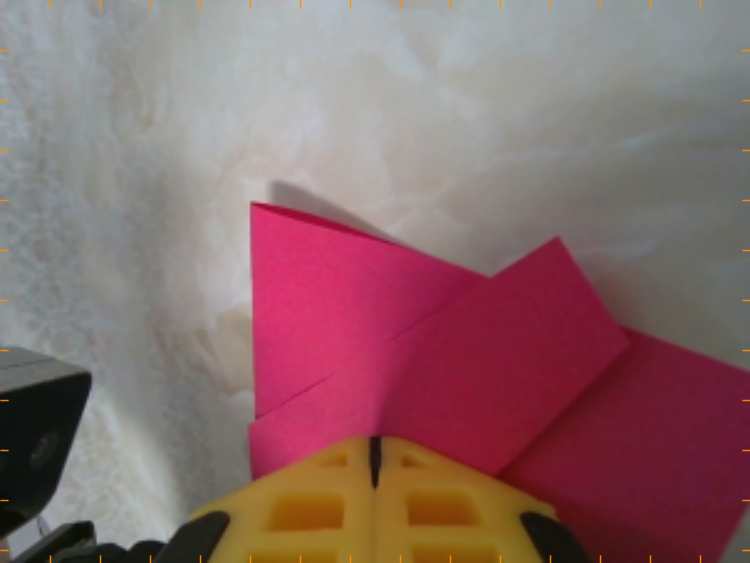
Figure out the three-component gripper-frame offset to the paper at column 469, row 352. Right 0.014 m, up 0.031 m, back 0.007 m.
